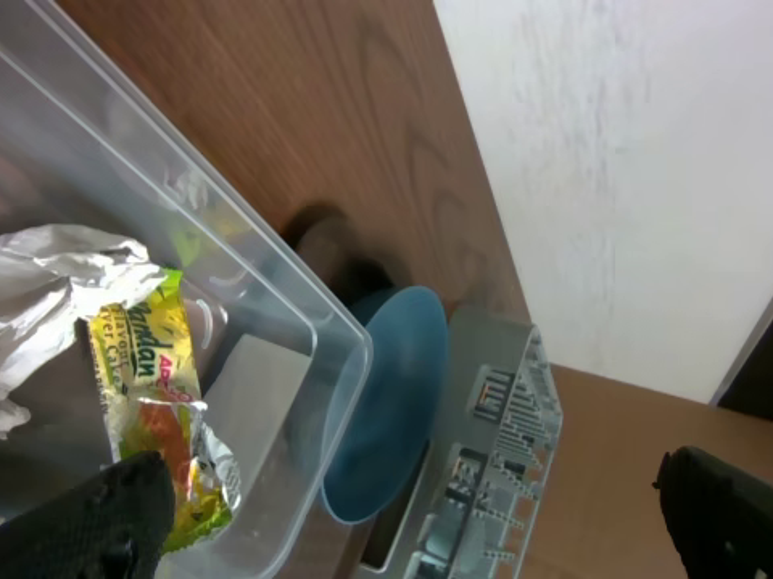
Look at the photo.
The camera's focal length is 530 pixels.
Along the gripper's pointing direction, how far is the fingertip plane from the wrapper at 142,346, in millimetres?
about 133 millimetres
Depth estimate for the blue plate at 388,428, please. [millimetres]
about 510 millimetres
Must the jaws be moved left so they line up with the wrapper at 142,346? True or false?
true
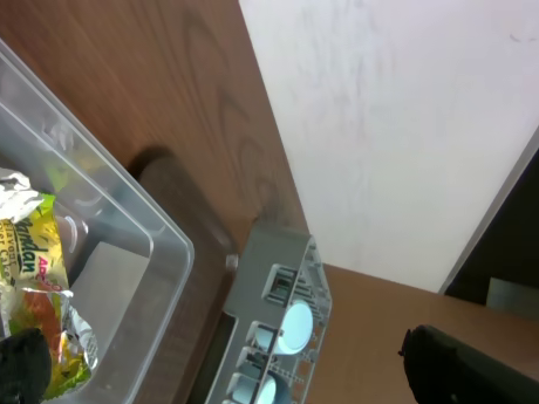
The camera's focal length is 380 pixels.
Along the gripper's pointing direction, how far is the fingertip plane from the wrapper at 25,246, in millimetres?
about 134 millimetres
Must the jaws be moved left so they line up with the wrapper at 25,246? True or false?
true
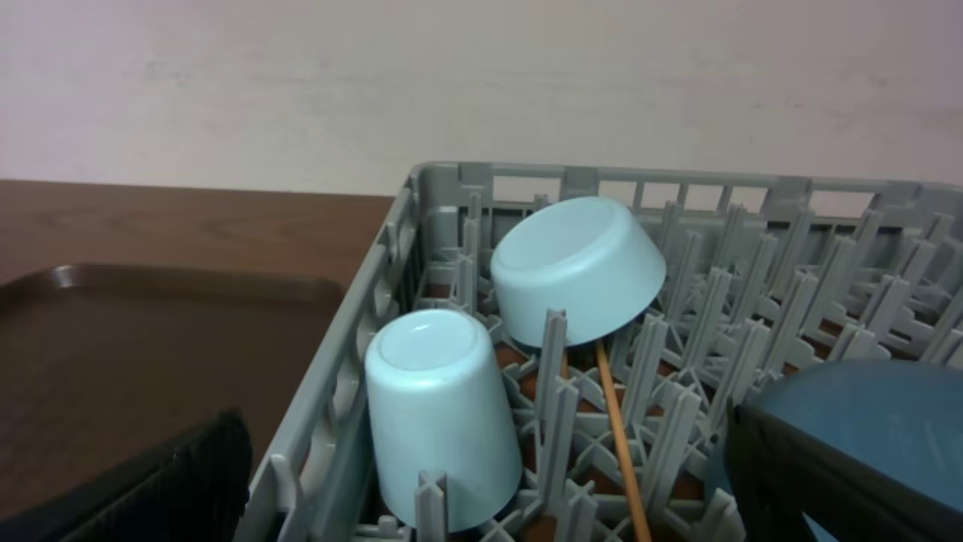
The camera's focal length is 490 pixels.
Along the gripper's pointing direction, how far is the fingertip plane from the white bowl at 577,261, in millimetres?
about 186 millimetres
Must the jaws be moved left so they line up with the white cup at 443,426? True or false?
true
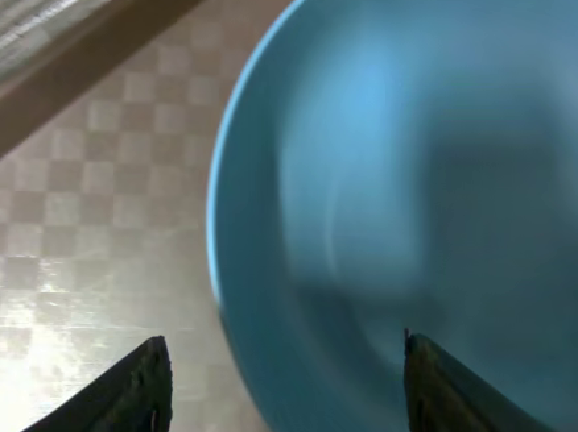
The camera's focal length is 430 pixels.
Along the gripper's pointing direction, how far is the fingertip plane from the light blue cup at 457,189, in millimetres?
about 94 millimetres
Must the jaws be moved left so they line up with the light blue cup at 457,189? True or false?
false
